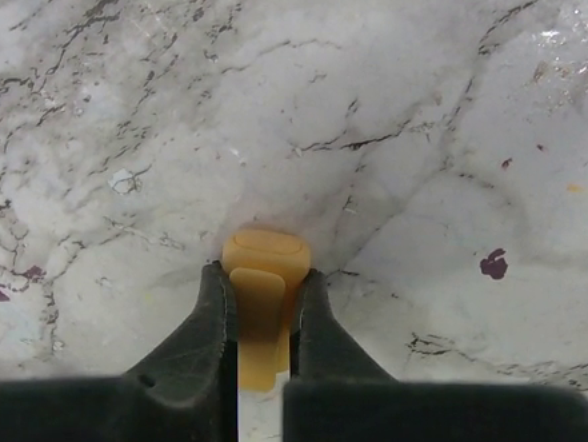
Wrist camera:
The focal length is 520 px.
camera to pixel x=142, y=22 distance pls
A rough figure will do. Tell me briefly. Roughly 5 in from the viewpoint.
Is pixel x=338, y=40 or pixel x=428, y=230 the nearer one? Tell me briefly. Pixel x=338, y=40 is closer to the camera.
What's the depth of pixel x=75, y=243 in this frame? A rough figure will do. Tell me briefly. Maybe 6 in.
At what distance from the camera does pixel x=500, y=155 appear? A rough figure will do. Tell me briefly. The depth is 5 in.
